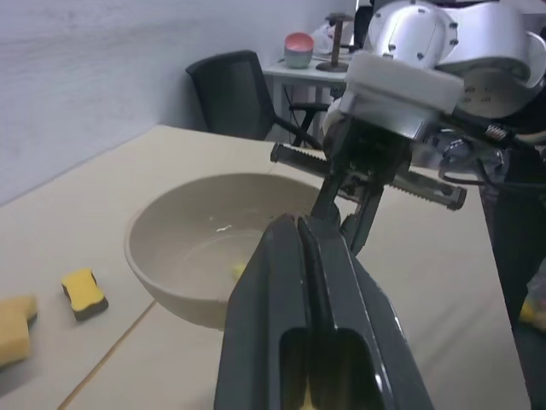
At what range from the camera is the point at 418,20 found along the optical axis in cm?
19.1

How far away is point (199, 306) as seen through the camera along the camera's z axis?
0.487ft

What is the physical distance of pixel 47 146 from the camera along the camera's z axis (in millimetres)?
653

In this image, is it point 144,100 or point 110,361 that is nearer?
point 110,361

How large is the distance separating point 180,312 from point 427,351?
0.28m

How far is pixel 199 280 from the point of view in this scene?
20.6 centimetres

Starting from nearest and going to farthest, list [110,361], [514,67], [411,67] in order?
[411,67], [514,67], [110,361]

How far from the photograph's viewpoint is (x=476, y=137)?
0.625ft

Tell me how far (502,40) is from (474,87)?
3.0 centimetres

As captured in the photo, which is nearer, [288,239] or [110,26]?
[288,239]

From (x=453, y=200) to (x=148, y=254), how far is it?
0.628 ft

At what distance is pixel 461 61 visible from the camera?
196mm

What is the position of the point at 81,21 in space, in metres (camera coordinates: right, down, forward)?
(-0.382, -0.369, 0.661)

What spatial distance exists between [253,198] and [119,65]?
0.70m

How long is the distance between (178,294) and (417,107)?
13.4cm

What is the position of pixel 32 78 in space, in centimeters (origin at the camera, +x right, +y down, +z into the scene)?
(-44.1, -23.6, 60.8)

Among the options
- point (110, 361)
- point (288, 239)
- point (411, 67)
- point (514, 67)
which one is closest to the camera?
point (288, 239)

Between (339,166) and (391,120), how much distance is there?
40mm

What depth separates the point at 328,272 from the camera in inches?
2.58

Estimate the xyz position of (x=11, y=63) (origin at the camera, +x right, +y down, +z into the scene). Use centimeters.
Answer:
(-44.9, -24.5, 56.8)

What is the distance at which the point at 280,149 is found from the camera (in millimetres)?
245

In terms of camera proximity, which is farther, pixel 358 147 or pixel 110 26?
pixel 110 26

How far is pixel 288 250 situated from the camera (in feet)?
0.23
